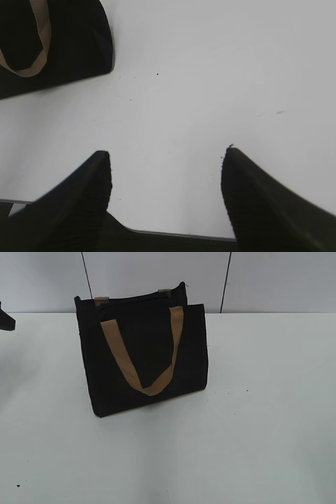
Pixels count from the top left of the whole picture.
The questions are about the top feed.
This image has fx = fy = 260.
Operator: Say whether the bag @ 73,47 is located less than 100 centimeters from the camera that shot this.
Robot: Yep.
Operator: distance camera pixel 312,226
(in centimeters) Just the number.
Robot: 6.3
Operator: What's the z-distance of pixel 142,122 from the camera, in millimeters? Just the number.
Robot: 400
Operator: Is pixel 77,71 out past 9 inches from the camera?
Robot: Yep.
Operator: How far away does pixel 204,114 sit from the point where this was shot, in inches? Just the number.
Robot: 15.3
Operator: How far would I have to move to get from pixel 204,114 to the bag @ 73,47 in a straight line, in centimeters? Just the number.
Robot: 25.5
